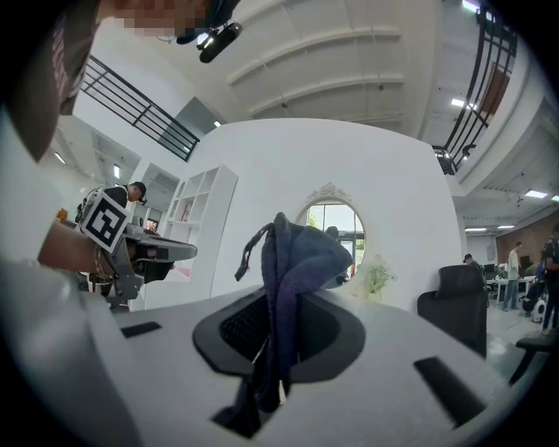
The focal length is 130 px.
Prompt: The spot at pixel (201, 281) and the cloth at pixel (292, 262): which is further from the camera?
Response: the spot at pixel (201, 281)

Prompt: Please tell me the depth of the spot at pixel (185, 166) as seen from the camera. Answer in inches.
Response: approximately 103.3 in

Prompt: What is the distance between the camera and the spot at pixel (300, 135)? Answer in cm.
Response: approximately 123.0 cm

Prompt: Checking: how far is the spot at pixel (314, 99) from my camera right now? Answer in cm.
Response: approximately 361.7 cm

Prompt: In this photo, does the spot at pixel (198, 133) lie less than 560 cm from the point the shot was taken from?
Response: yes

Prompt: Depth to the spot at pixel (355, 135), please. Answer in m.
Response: approximately 0.957 m

